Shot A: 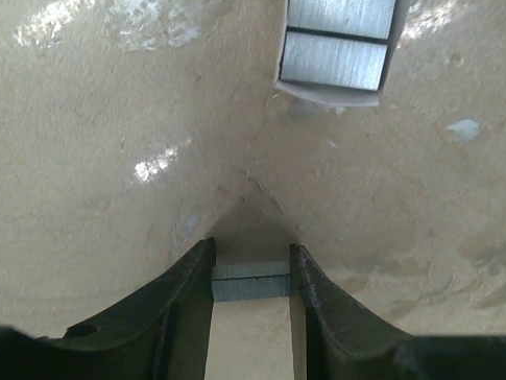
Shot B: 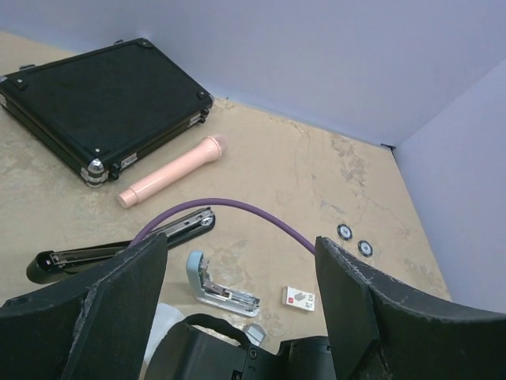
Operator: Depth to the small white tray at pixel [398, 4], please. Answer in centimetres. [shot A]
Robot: 10.0
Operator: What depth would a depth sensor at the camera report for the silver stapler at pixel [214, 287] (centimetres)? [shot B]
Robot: 44.5
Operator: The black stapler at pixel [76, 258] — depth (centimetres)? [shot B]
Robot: 34.1
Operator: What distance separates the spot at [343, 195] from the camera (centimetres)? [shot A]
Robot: 13.9
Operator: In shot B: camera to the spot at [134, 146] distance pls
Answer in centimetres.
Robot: 48.9
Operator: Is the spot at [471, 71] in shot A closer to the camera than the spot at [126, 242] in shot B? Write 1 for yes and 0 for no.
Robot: 1
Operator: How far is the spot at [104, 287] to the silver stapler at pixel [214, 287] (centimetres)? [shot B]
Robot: 37.6
